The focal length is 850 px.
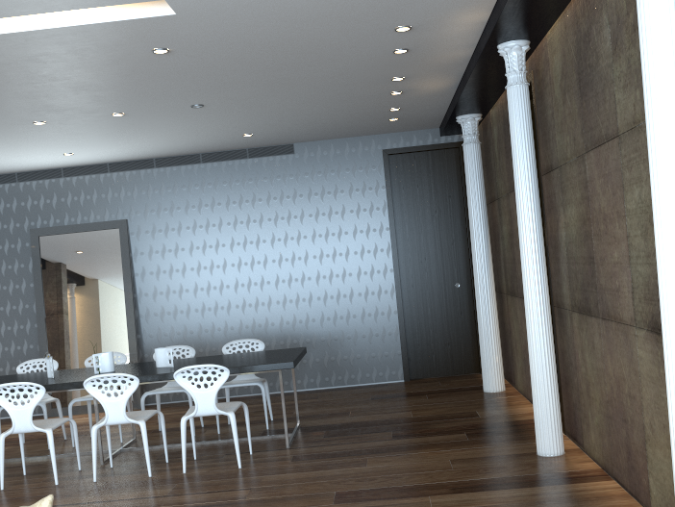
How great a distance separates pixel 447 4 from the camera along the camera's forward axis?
5280 millimetres

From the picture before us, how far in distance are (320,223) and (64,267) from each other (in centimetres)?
316

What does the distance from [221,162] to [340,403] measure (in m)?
3.34

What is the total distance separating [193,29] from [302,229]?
520 centimetres

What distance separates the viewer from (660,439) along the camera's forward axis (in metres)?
4.19

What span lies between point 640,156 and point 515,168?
1868 millimetres

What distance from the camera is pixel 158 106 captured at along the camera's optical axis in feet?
24.4

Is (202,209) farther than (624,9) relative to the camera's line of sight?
Yes

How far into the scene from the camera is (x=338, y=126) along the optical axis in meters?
9.45

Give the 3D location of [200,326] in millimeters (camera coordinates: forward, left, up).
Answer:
(10406, 1674, -895)

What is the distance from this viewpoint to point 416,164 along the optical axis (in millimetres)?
10384

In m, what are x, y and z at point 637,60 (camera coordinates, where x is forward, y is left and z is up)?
(4.06, -1.42, 0.91)

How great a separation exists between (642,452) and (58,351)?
25.2 ft

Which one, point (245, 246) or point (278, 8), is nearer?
point (278, 8)

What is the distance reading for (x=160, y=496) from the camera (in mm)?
5861

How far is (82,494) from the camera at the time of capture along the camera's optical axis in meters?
6.17

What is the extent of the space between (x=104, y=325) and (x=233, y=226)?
77.5 inches

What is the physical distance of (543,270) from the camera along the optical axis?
5.94 m

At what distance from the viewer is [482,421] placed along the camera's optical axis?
7.36 m

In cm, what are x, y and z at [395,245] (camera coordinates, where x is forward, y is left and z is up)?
(1029, -70, 9)

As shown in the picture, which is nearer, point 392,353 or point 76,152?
point 76,152

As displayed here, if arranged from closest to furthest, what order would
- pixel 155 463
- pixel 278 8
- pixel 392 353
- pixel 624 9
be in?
pixel 624 9, pixel 278 8, pixel 155 463, pixel 392 353

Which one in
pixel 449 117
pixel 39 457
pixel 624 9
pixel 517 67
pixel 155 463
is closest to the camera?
pixel 624 9
